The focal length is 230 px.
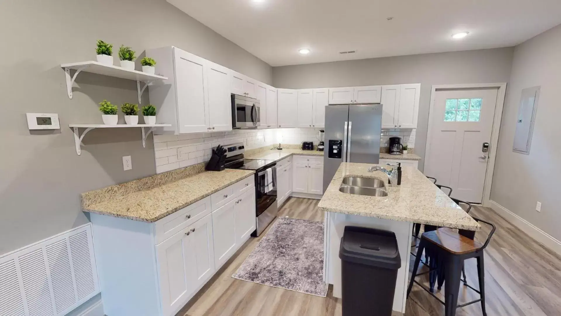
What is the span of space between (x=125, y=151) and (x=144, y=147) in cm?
19

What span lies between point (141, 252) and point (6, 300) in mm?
672

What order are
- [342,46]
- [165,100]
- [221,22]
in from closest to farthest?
[165,100] < [221,22] < [342,46]

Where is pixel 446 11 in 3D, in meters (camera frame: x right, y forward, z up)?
(1.79, 2.44, 1.58)

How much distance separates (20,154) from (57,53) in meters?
0.69

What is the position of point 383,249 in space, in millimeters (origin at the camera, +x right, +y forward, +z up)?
(666, 1464, -593)

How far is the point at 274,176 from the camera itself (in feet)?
11.2

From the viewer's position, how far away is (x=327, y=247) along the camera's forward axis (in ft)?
6.30

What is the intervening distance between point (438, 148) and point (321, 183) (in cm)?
227

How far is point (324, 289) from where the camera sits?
2.07 meters

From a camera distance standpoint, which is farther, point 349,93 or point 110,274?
point 349,93

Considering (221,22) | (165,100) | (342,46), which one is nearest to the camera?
(165,100)

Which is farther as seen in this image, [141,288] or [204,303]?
[204,303]

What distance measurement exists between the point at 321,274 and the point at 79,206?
6.99ft

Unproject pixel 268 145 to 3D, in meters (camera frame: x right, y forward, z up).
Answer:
(-0.26, 4.81, 0.27)

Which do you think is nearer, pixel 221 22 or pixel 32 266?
pixel 32 266

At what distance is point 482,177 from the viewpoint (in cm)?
409

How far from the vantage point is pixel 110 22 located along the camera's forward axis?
1776 mm

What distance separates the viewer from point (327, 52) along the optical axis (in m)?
3.95

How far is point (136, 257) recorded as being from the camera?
1.56 meters

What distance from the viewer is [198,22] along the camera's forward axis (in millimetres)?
2682

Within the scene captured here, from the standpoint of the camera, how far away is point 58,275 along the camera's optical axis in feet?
4.92

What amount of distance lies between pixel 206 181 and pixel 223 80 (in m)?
1.18
